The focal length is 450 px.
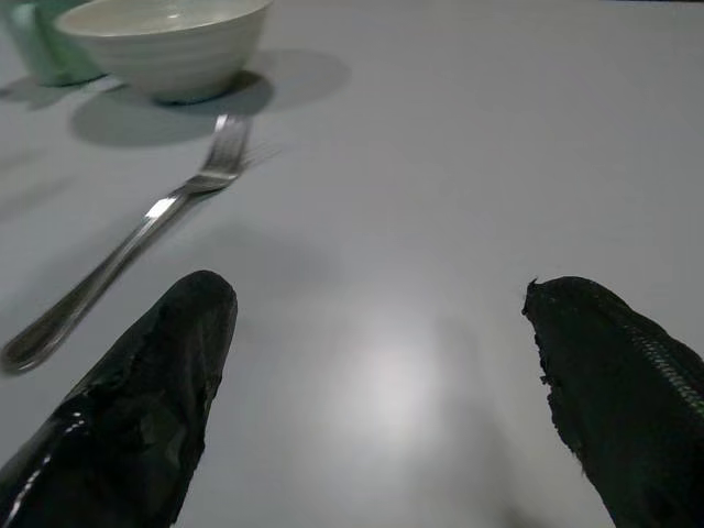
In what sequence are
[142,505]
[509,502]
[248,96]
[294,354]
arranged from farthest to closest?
[248,96] > [294,354] > [509,502] > [142,505]

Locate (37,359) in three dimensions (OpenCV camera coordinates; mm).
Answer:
(-117, 38, 166)

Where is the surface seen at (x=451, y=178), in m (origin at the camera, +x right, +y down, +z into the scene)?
(0.052, -0.042, 0.236)

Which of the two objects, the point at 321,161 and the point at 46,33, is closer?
the point at 321,161

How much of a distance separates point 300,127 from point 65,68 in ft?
0.799

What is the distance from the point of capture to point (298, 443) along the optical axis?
136 mm

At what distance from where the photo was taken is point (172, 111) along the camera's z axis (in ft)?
1.094

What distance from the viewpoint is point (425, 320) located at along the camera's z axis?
0.549ft

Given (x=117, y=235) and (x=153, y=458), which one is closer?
(x=153, y=458)

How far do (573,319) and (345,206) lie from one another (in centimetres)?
15.3

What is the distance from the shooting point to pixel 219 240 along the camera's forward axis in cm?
21.2

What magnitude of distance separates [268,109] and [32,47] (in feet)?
0.727

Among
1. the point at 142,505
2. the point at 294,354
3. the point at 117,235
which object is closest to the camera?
the point at 142,505

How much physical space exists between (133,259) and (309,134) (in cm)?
13.5

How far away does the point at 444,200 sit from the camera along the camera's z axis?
0.729 ft

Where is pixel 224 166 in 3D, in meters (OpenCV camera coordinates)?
(-0.075, -0.053, 0.260)

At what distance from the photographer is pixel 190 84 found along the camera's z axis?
0.332 metres

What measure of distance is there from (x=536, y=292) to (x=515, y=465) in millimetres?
60

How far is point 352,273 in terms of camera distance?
0.189 meters

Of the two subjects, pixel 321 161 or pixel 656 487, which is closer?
pixel 656 487

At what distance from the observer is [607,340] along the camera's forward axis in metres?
0.074

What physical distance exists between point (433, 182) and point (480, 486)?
152mm

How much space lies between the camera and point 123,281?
0.194m
